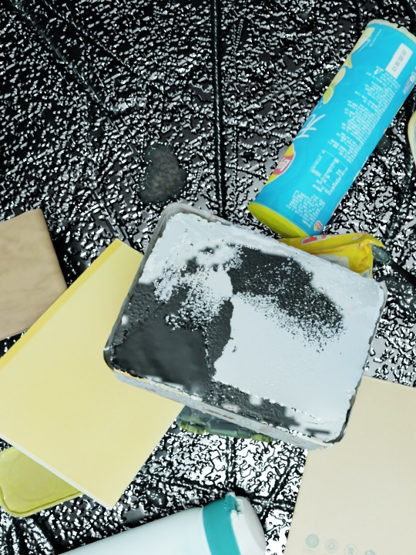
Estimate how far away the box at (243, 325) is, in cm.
56.3
